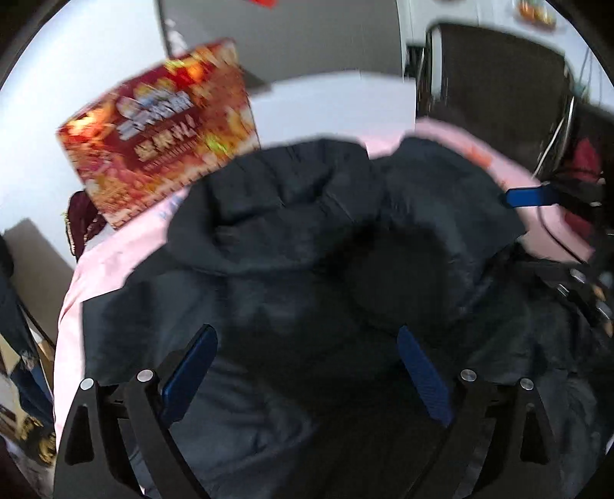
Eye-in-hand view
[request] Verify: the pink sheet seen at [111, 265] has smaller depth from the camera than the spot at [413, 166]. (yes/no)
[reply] no
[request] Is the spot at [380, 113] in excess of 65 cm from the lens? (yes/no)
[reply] no
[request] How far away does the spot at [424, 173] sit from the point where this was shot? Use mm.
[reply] 206 mm
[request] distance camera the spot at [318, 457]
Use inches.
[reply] 4.3 in
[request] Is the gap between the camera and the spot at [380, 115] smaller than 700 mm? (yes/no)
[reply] yes
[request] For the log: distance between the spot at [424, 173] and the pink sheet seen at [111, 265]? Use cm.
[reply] 48.9 cm
